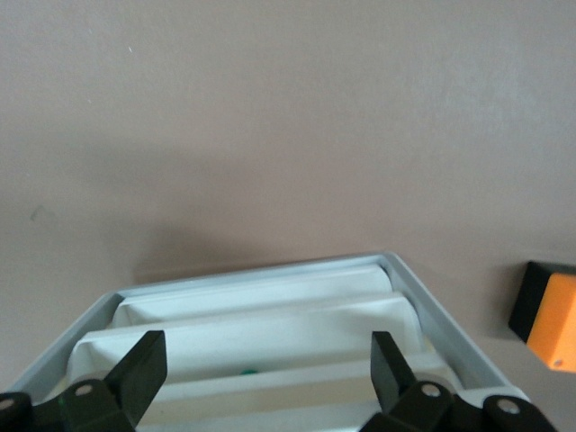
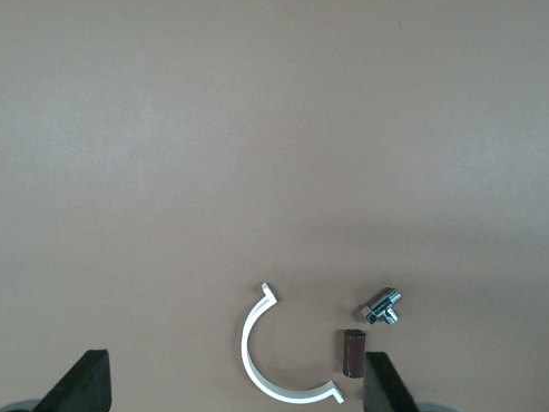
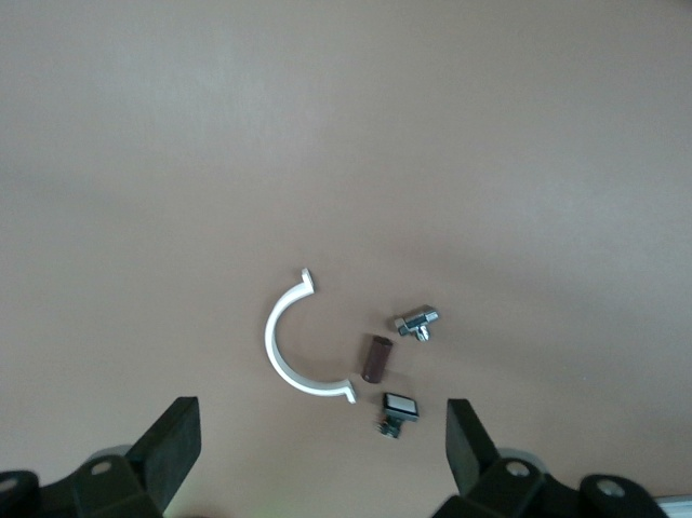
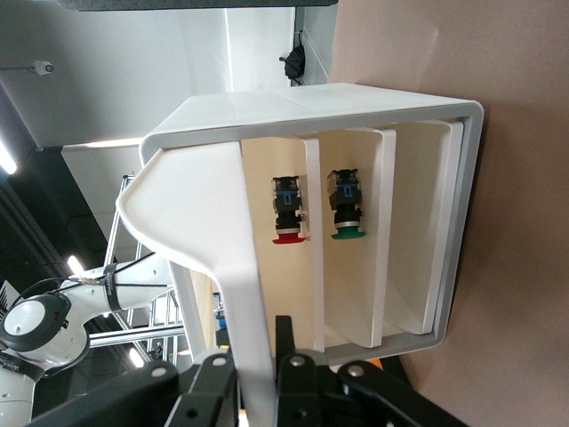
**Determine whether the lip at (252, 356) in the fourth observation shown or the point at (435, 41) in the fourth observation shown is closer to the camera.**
The lip at (252, 356) in the fourth observation shown.

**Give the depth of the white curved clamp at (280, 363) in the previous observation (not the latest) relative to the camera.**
59 cm.

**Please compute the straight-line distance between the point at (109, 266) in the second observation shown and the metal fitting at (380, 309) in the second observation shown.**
38 cm.

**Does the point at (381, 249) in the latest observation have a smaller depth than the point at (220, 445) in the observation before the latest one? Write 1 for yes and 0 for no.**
1

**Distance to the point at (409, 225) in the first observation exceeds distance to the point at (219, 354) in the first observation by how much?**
6 cm.

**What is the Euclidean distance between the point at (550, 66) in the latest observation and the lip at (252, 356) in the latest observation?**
28 cm.

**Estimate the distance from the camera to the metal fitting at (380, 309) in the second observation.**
60 cm.

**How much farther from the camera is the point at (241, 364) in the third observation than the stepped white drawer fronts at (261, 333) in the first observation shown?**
34 cm.

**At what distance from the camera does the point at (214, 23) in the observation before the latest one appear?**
50 cm.

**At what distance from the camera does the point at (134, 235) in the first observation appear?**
34 cm.

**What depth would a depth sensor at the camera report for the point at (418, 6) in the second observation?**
59 cm.

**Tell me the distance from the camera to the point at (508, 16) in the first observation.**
28 cm.

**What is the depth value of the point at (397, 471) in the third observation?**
64 cm.

